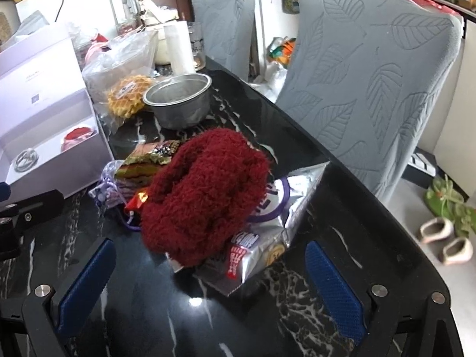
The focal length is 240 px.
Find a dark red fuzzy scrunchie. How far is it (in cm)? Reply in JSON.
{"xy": [204, 196], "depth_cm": 13.6}
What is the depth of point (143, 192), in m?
0.193
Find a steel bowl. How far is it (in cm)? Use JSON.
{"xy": [171, 106], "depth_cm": 28.7}
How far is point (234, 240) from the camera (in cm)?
14.5
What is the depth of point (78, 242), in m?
0.213
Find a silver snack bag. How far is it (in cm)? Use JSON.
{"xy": [271, 229], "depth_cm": 15.2}
